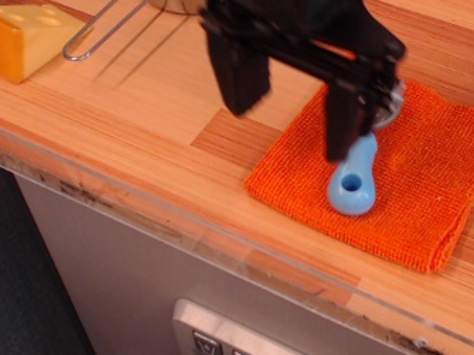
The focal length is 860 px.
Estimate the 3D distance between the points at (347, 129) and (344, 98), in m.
0.02
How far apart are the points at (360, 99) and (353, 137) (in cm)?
2.3
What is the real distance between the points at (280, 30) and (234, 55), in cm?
3.9
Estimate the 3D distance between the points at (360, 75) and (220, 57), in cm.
7.2
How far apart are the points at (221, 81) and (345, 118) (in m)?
0.07
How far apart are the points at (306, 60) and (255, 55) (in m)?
0.04
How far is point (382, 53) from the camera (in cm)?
33.5
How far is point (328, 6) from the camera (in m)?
0.35
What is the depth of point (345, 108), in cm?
35.2
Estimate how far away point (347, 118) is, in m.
0.35
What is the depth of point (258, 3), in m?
0.35
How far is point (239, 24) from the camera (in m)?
0.38
